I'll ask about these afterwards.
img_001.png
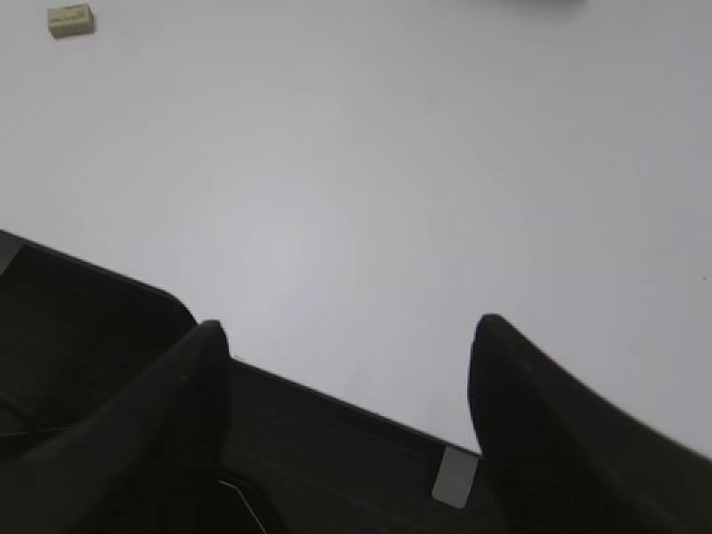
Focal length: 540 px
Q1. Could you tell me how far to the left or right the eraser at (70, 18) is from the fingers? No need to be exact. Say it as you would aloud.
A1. two hundred eight millimetres left

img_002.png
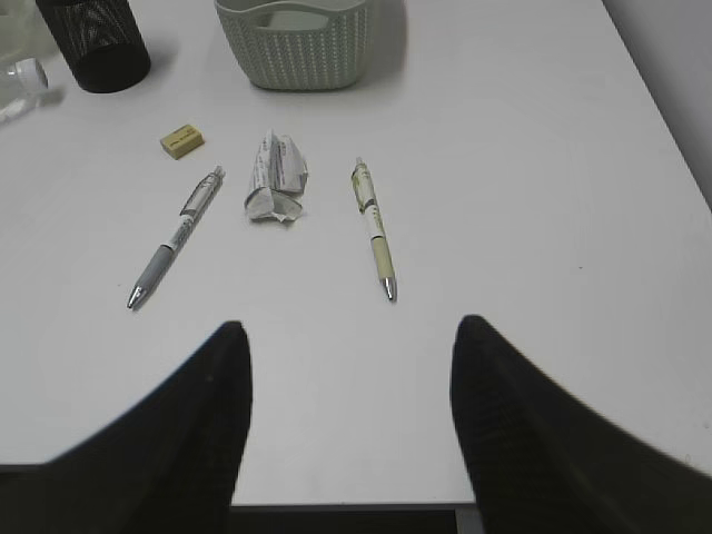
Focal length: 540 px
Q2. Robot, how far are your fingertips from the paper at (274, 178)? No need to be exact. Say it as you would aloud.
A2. three hundred thirty-two millimetres

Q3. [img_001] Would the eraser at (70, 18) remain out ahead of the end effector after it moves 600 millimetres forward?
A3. no

